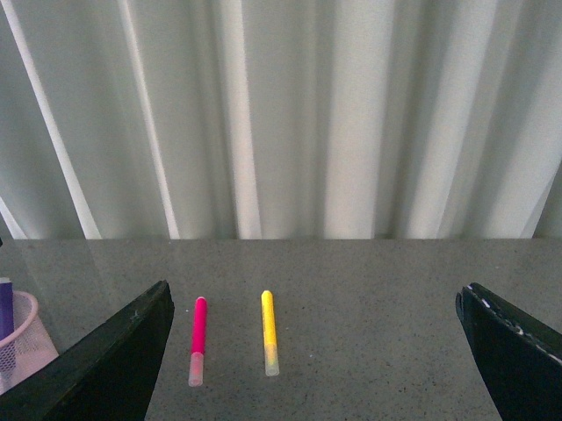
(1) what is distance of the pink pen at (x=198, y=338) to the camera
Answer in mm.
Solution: 433 mm
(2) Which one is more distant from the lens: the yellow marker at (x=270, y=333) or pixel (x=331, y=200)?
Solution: pixel (x=331, y=200)
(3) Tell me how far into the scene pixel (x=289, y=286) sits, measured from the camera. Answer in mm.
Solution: 533 mm
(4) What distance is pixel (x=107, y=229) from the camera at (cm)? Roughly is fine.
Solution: 65 cm
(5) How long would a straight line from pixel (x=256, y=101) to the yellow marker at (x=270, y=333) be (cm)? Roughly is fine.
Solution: 33 cm
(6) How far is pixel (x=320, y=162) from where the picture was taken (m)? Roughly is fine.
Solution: 0.61 m
